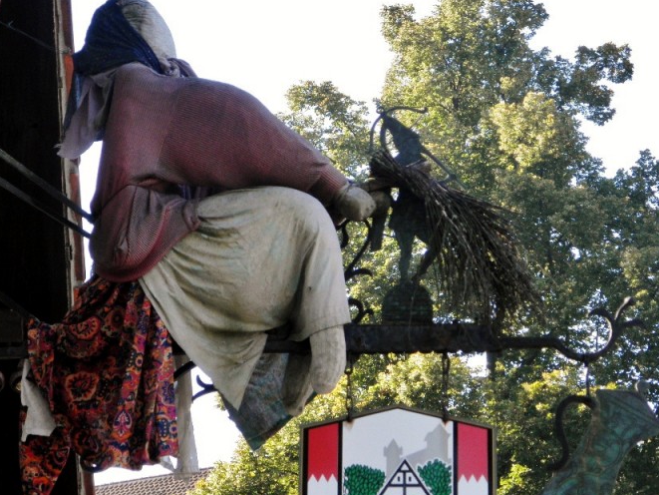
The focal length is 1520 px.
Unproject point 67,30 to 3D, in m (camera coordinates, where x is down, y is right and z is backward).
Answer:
(-0.66, -0.80, -4.66)

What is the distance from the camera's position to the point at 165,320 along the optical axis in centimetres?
344

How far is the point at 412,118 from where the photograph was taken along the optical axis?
24.3m

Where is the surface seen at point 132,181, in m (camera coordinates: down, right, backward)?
(-0.15, -0.46, -3.52)

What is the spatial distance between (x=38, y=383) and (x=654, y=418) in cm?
168

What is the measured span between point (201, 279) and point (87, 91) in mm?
645

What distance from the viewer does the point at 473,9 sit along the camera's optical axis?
25.2 meters

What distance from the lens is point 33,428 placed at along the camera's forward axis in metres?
3.49

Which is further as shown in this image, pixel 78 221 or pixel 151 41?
pixel 78 221

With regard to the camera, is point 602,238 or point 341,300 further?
point 602,238

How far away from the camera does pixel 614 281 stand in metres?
22.1

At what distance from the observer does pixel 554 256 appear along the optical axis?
2201 centimetres

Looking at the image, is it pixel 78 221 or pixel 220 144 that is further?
pixel 78 221

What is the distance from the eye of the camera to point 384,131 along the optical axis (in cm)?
414

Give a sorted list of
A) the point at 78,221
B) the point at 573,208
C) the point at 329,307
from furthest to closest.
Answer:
the point at 573,208
the point at 78,221
the point at 329,307

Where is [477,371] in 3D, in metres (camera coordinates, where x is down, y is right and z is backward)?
(1.68, 1.99, -20.54)

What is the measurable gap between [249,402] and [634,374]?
756 inches

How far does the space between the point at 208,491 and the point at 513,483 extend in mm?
3888

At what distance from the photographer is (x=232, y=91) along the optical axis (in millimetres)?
3637

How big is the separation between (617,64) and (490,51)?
6.80 feet

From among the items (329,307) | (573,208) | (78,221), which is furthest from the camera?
(573,208)

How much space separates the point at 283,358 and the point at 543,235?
1863 cm

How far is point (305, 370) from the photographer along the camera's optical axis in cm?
355
